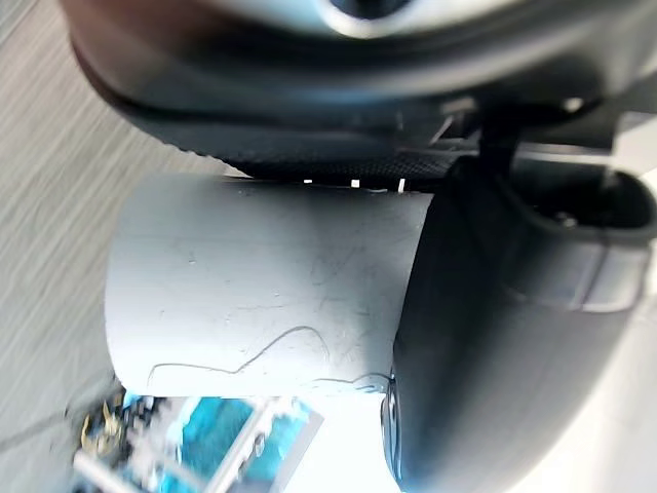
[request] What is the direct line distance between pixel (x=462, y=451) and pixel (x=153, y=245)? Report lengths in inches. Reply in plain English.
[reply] About 3.4 inches.
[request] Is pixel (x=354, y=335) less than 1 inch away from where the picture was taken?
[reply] no
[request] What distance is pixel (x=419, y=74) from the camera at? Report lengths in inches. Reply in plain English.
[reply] It's 1.6 inches away.
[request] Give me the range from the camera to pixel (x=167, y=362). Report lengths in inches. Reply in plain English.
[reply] Pixel (x=167, y=362) sits about 3.2 inches away.
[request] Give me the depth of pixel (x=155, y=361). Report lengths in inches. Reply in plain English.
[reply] 3.2 inches or so.
